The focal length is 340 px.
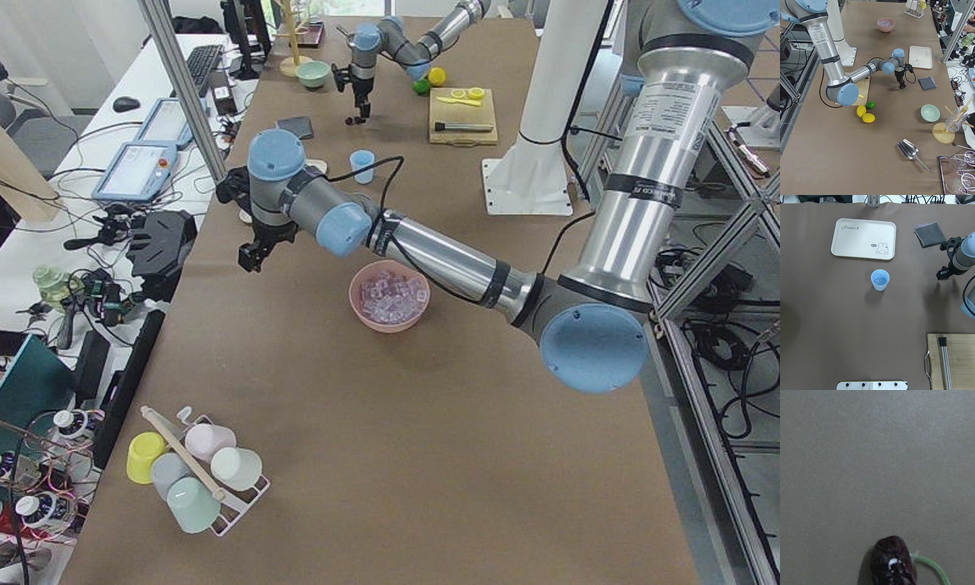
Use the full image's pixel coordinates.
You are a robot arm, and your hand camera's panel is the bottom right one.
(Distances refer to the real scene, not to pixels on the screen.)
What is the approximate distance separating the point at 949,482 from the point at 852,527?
0.058 m

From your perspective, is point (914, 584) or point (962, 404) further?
point (962, 404)

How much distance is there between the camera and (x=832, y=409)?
17.7cm

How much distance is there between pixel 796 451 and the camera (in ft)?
0.563

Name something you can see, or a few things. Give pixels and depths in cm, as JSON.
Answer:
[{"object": "cherries", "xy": [892, 577], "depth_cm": 15.4}]

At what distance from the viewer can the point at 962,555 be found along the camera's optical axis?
18.2 cm

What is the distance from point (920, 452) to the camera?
7.20 inches

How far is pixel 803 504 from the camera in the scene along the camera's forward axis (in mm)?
170

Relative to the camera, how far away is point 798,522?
0.554 ft

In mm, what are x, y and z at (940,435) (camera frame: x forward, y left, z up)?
(186, -34, 29)

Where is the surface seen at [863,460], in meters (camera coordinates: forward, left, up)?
(0.177, 0.008, 0.014)

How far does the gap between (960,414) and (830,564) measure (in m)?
0.107

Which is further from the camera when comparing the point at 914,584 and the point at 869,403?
the point at 869,403

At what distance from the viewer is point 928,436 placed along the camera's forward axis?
0.184 meters

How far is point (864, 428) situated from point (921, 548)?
0.230ft

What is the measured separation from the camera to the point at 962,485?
7.29 inches
